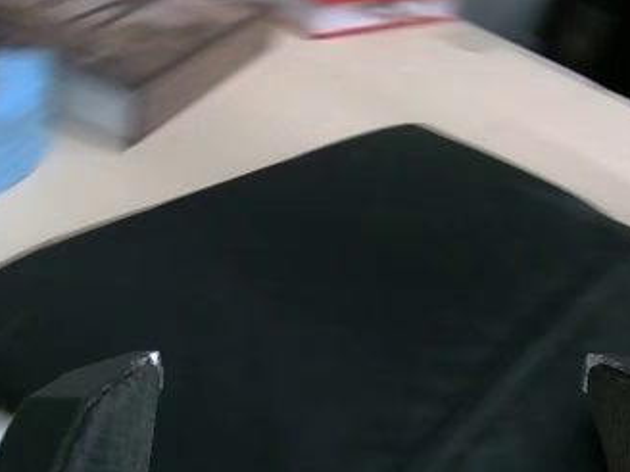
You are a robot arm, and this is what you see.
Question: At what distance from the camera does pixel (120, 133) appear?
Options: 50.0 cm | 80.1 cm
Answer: 50.0 cm

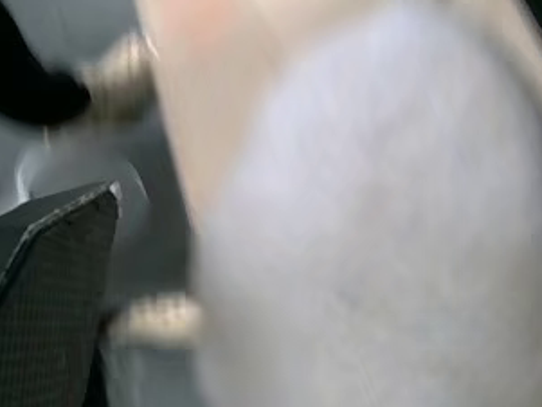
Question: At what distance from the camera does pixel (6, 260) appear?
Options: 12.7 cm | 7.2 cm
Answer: 7.2 cm

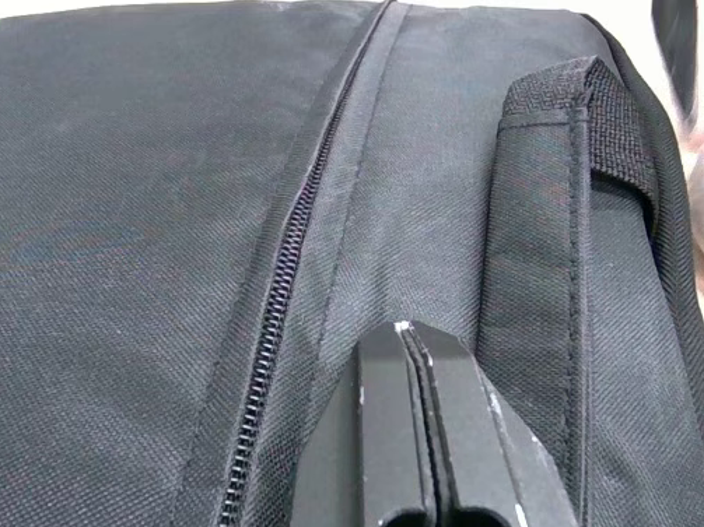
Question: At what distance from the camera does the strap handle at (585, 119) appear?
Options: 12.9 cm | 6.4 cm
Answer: 12.9 cm

